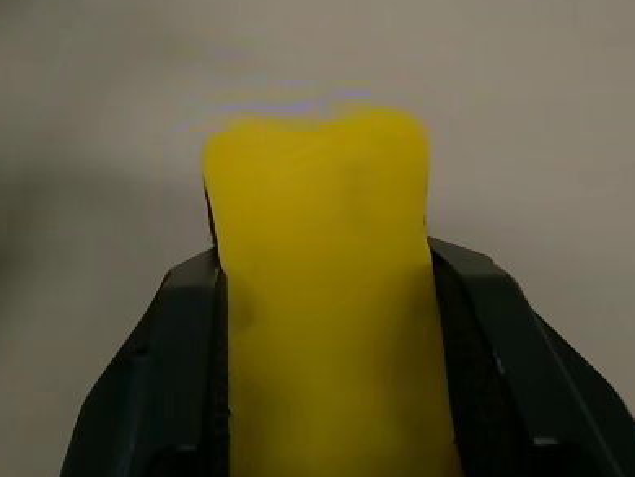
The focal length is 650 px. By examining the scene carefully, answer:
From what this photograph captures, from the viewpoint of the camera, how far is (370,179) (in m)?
0.10

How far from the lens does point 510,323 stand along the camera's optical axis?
0.08 metres

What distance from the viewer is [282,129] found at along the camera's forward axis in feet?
0.32

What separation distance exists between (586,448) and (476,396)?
0.043ft

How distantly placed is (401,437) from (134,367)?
0.03 metres

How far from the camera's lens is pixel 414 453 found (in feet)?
0.26

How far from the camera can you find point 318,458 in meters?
0.08

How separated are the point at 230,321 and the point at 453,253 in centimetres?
3.3

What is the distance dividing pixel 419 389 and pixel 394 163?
0.03m

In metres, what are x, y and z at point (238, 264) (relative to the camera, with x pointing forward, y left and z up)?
(0.087, 0.011, -0.004)

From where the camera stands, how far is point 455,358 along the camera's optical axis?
0.267 feet

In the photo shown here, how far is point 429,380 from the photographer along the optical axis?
83 mm

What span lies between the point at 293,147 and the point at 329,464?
0.147 feet

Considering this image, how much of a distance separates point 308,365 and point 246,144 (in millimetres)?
34

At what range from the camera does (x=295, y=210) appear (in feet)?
0.30

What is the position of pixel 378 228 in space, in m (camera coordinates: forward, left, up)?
(0.094, -0.009, 0.001)

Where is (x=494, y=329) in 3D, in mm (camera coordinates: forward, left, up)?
(74, -20, -10)

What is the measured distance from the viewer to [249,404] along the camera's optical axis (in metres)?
0.08
